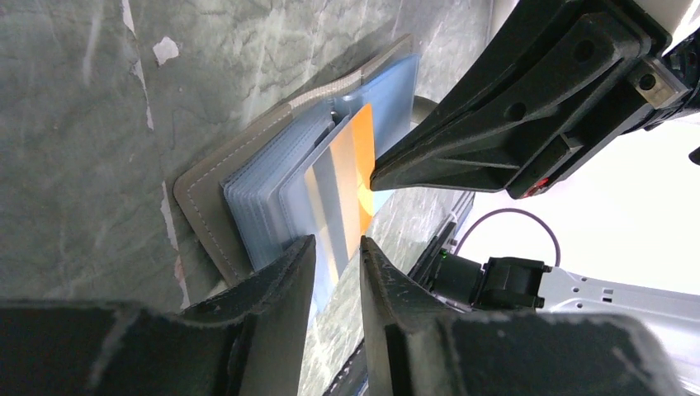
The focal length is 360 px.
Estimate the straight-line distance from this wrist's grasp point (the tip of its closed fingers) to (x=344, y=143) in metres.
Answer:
0.044

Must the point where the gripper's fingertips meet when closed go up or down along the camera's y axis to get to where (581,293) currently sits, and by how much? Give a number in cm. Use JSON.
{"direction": "down", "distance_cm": 8.6}

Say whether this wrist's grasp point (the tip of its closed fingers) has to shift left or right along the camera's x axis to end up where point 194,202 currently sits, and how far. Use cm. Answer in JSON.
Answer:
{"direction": "left", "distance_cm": 4.5}

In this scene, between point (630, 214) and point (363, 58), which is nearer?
point (363, 58)

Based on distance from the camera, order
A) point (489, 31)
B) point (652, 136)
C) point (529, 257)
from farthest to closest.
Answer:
1. point (529, 257)
2. point (652, 136)
3. point (489, 31)

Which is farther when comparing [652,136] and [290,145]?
[652,136]

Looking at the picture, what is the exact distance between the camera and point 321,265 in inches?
6.78

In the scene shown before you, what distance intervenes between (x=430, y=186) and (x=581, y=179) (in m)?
0.562

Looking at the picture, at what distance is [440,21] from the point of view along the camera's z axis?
11.01 inches

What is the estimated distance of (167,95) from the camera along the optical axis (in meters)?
0.100

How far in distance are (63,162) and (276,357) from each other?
0.220 feet

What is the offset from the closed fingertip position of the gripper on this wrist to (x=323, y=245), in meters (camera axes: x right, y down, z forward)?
(-0.006, 0.004, 0.020)

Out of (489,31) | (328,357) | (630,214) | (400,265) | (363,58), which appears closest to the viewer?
(363,58)

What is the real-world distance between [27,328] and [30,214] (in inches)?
2.50

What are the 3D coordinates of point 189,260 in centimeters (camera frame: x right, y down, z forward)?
(-5.6, 2.1, 12.4)

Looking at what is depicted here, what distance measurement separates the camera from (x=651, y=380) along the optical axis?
1.19 inches

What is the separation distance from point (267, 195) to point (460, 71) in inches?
12.84

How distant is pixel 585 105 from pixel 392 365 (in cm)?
15.4

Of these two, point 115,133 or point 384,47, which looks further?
point 384,47

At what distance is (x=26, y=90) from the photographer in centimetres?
7.3

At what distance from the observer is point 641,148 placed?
0.568 metres

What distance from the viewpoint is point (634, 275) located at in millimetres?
644

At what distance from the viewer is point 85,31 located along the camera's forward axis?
0.259 feet

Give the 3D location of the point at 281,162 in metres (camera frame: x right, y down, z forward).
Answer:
(-0.025, -0.014, 0.131)

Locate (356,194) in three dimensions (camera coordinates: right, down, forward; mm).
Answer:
(4, -3, 186)

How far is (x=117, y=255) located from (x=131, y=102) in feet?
0.140

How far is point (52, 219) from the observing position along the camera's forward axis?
0.273 feet
